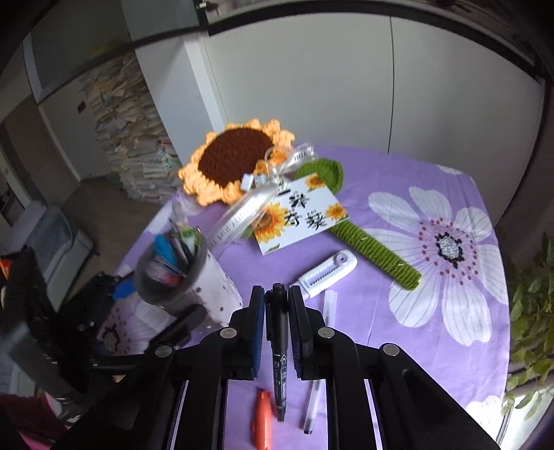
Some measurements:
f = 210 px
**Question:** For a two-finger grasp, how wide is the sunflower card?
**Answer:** About 107 millimeters, judging by the image.

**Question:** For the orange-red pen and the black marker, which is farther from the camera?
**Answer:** The more distant is the orange-red pen.

